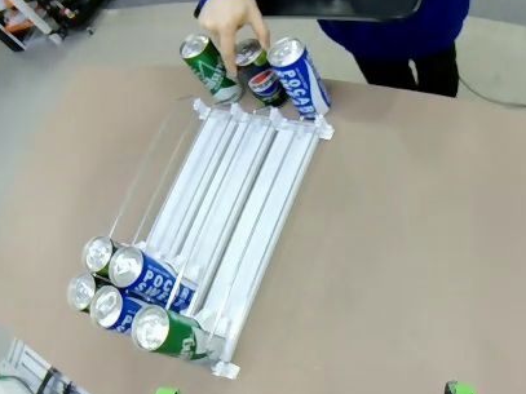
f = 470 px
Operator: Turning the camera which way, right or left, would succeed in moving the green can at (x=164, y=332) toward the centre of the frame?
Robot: Left
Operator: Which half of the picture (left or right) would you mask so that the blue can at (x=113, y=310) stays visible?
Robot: Right
